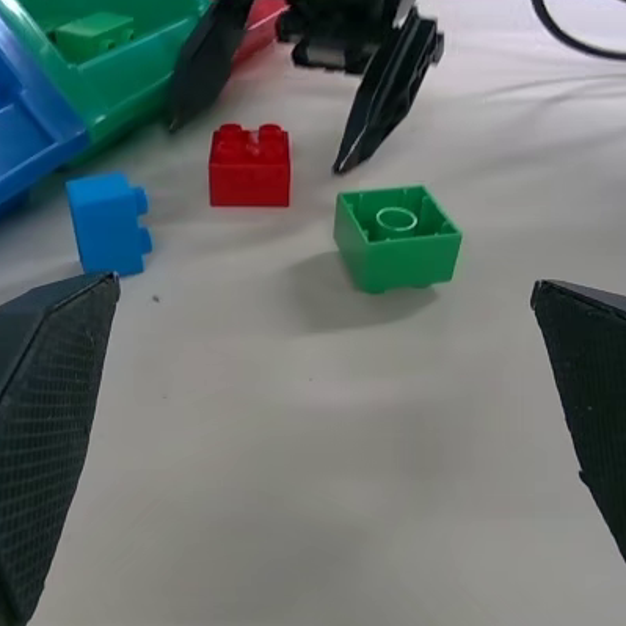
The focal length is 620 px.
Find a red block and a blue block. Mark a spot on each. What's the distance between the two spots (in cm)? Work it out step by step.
Red block: at (250, 160), depth ≈ 24.3 cm
Blue block: at (107, 207), depth ≈ 19.8 cm
Gap across the image ≈ 4.9 cm
Depth gap = 24.3 - 19.8 = 4.5 cm
Total distance = √(gap across the image² + depth gap²) = √(4.9² + 4.5²) = 6.7 cm
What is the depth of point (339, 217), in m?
0.215
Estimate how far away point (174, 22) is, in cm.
30.8
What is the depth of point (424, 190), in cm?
21.2
